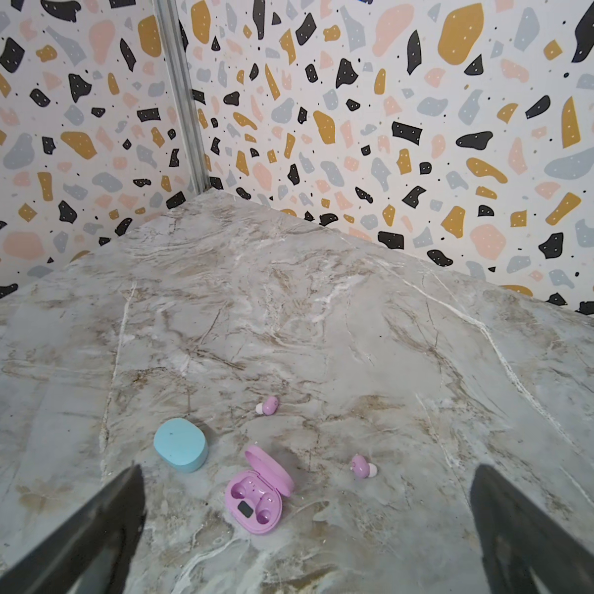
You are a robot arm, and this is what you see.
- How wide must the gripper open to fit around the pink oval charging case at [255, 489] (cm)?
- About 5.4 centimetres
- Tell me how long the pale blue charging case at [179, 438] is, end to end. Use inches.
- About 2.4 inches
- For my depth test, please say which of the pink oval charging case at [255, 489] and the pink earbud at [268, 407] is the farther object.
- The pink earbud
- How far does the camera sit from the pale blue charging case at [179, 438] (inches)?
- About 14.0 inches
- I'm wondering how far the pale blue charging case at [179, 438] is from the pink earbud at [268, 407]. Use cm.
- About 10.1 centimetres
